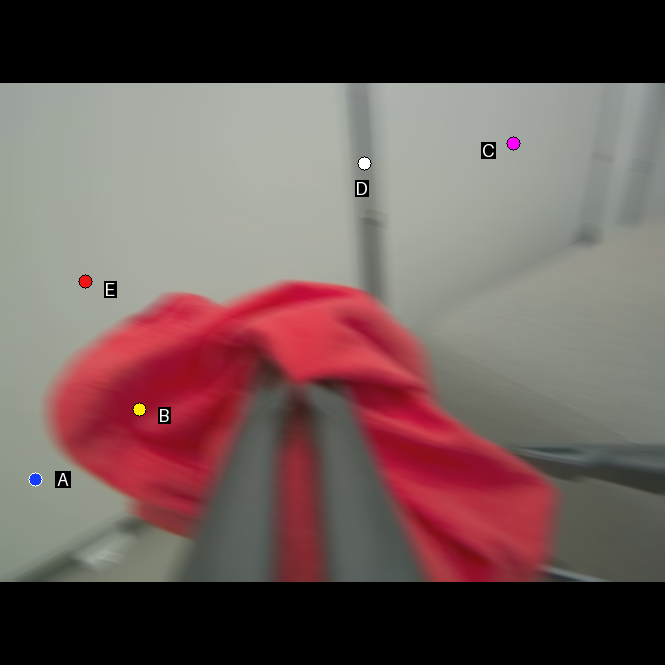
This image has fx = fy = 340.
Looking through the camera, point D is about 72 cm away.
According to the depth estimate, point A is 55 cm from the camera.
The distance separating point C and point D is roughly 54 cm.
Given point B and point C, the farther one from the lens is point C.
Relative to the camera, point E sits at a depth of 49 cm.
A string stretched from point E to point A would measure 38 cm.
